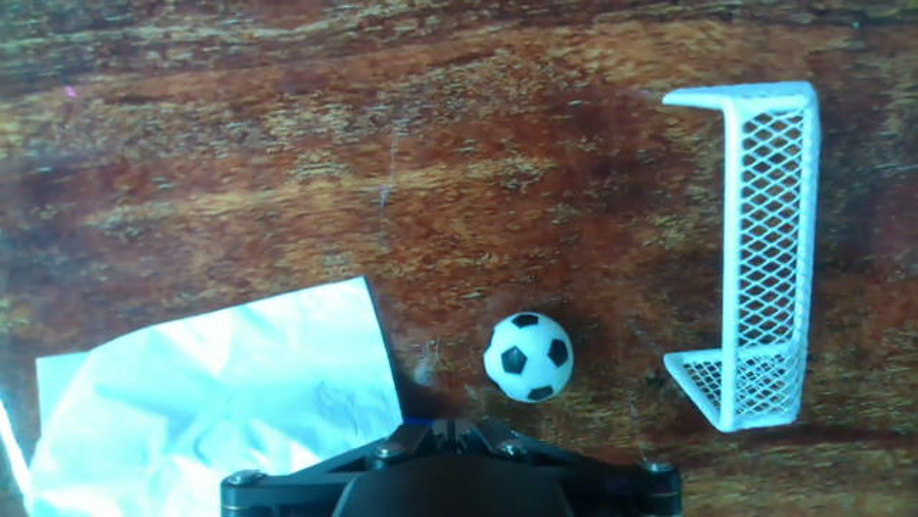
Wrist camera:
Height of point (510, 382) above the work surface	0.032 m.
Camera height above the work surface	0.260 m.
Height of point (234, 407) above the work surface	0.016 m.
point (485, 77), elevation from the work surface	0.000 m.
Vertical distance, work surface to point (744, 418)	0.062 m.
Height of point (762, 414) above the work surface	0.061 m.
